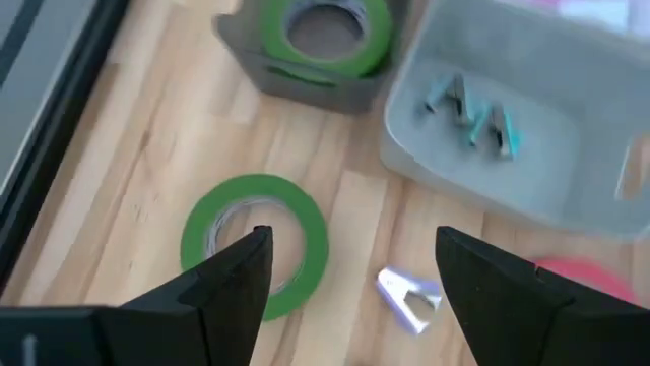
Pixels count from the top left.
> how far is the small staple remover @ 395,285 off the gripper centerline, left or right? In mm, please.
Around 45 millimetres right.
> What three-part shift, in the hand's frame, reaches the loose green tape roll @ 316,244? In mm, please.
20 millimetres left, 76 millimetres down and 132 millimetres forward.
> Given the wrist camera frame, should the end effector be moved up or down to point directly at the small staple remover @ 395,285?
Needs to go down.
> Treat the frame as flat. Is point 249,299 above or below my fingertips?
Point 249,299 appears below the fingertips in the frame.
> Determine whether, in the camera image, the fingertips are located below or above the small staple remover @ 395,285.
In the camera image, the fingertips are above the small staple remover @ 395,285.
